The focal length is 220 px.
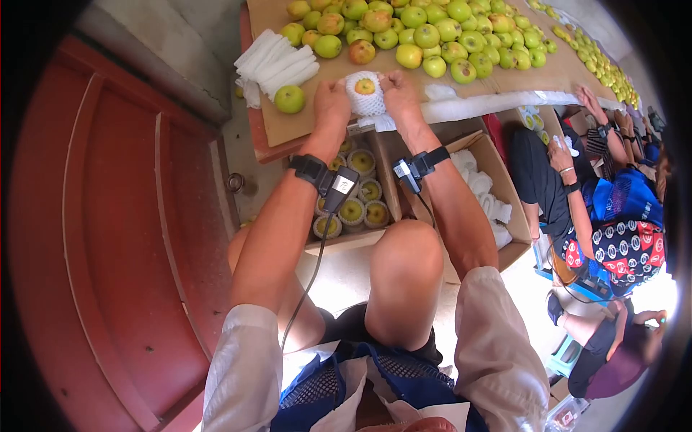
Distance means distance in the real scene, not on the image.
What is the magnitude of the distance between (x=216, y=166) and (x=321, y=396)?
0.87 meters

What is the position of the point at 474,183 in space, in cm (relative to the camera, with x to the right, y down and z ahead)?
(40.1, -12.4, 58.9)

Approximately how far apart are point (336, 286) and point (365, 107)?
66.3 centimetres

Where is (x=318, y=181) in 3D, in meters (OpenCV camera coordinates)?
(-0.035, -0.058, 0.299)

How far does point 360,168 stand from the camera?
0.66m

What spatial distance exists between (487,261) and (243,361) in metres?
0.35

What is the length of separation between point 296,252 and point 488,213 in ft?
1.99

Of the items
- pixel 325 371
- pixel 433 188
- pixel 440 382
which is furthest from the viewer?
pixel 433 188

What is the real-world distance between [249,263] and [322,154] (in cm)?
17.3

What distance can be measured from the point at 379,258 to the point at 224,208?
0.70 meters

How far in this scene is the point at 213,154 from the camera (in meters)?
0.77

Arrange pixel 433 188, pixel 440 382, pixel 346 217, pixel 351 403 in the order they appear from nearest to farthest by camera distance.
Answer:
1. pixel 351 403
2. pixel 440 382
3. pixel 433 188
4. pixel 346 217

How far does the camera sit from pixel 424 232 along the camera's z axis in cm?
27.8

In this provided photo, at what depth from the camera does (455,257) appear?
32.0 centimetres

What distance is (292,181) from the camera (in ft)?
0.92

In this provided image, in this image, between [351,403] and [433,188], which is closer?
[351,403]

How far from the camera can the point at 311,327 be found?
406 millimetres

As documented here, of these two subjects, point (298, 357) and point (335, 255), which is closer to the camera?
point (298, 357)

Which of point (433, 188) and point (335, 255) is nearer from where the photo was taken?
point (433, 188)

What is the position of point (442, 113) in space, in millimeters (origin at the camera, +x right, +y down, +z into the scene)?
(204, -227, 384)

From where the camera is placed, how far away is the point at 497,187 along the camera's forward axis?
23.70 inches

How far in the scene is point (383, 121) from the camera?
0.39 metres

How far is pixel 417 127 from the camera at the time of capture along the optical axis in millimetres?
305
